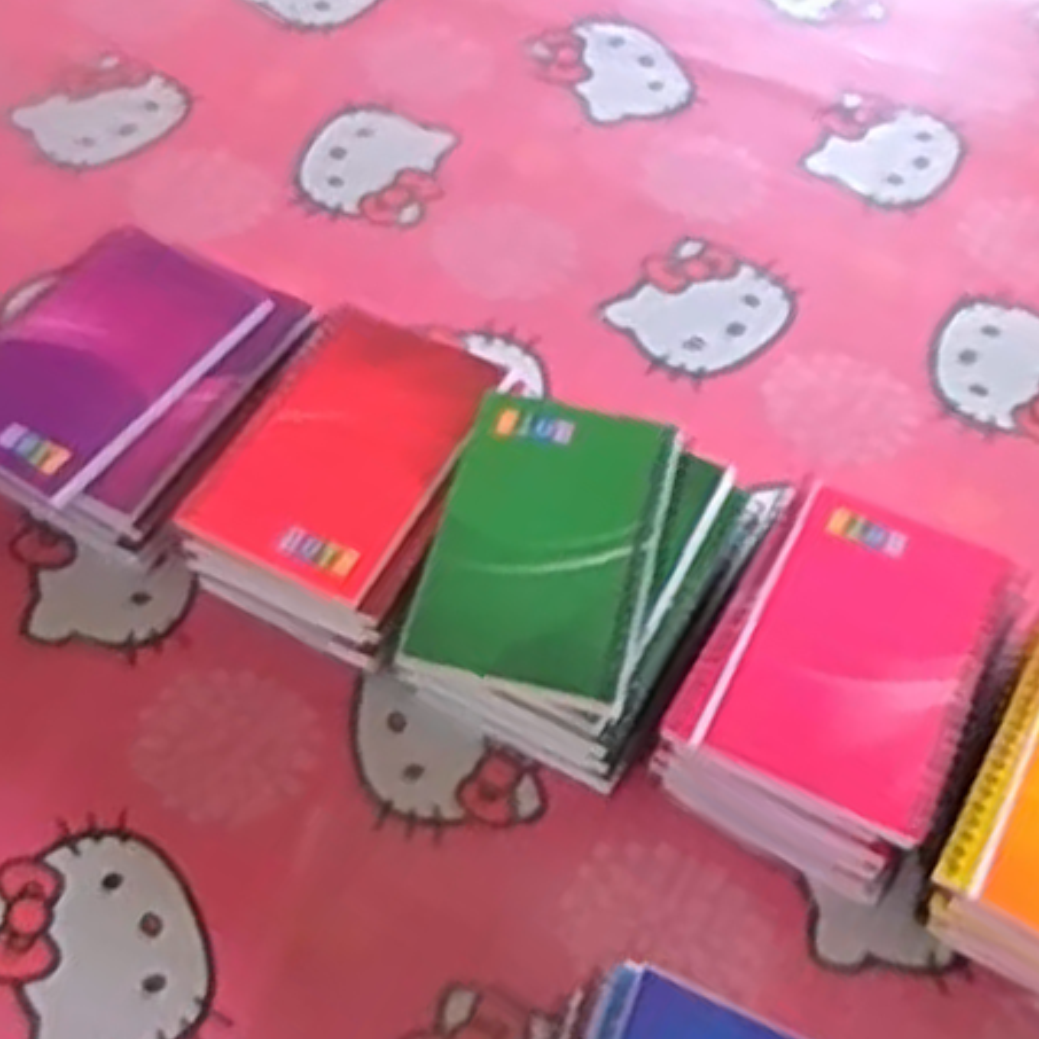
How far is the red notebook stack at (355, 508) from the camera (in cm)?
66.0
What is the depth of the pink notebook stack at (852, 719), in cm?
60.7
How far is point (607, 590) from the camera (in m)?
0.611
